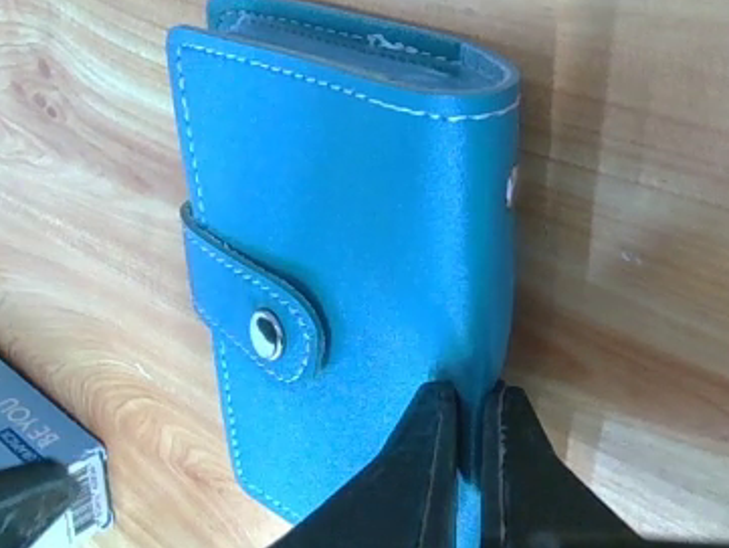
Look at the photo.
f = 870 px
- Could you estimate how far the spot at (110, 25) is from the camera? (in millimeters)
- 207 millimeters.
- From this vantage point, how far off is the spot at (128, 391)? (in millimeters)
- 267 millimeters.
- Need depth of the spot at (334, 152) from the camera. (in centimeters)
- 13.5 centimeters.
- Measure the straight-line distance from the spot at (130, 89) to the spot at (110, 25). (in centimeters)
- 1.5 centimeters.
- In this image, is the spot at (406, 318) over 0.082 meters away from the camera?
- Yep.
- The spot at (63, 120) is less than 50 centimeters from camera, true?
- Yep.
